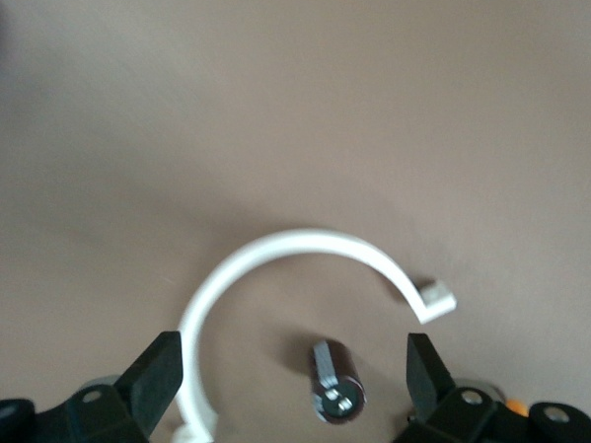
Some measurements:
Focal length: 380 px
### to point at the capacitor how must the gripper move in left right and up down
(in m)
Roughly 0.021 meters to the right and 0.040 meters down.

### Determine if the end effector, advanced 0.06 meters along its pointing direction, would still be short of the capacitor. Reply YES or NO.
NO

